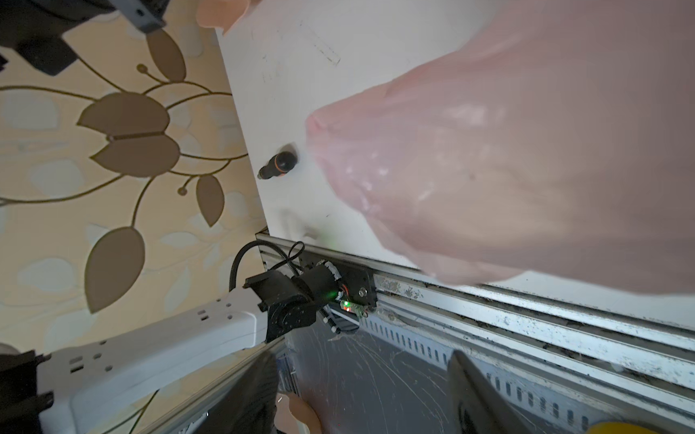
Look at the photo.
How far does the camera sit from the orange-and-black screwdriver handle at column 279, row 165?
(1) 462mm (2) 212mm

(1)

How far does the camera sit from the point at column 565, row 312?
(1) 623mm (2) 219mm (3) 369mm (4) 1052mm

(2)

How far does the camera sit from the point at column 576, row 158?
(1) 185mm (2) 68mm (3) 112mm

(1)

How far does the camera sit from the point at column 530, row 240?
(1) 679mm (2) 1186mm (3) 222mm (4) 388mm

(3)

